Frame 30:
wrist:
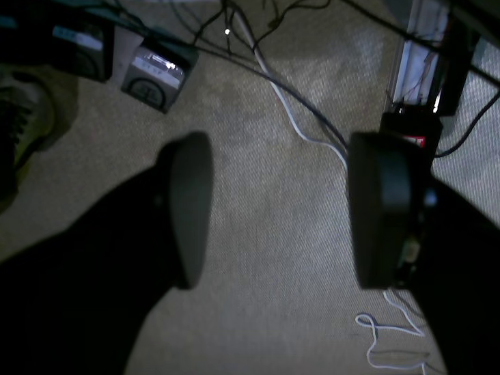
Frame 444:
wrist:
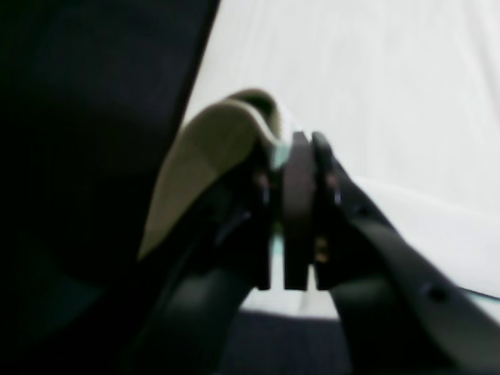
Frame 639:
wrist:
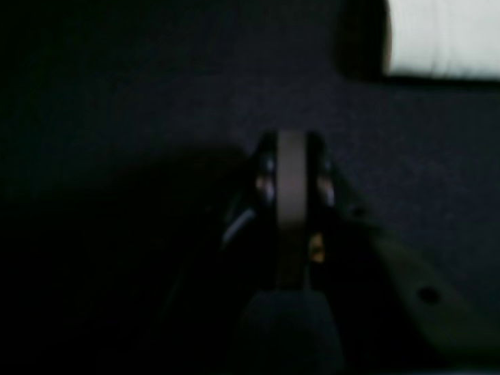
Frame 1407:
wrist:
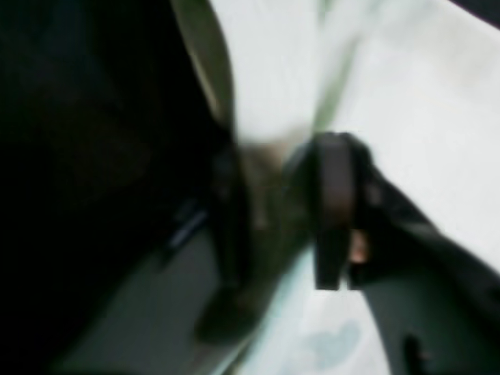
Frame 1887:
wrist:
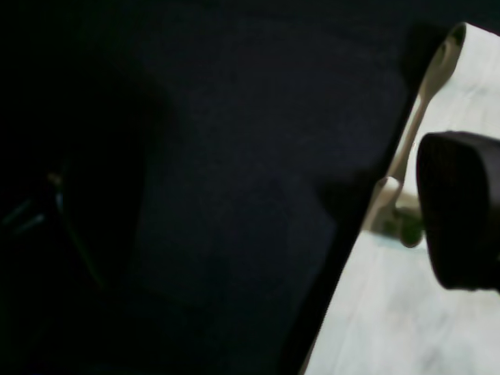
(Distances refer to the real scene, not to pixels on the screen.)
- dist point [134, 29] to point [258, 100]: 9.0cm.
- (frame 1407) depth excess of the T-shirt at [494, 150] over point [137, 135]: 2.2cm.
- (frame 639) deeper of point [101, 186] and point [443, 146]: Point [101, 186].
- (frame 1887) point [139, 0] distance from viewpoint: 23.5cm.
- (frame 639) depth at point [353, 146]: 12.9cm.
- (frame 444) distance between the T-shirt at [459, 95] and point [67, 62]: 20.0cm.
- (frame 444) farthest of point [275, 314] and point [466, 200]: Point [466, 200].
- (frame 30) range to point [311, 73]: 58.9cm.
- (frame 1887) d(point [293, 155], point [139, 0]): 13.7cm.
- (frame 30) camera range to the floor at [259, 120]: 65.3cm.
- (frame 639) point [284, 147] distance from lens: 10.3cm.
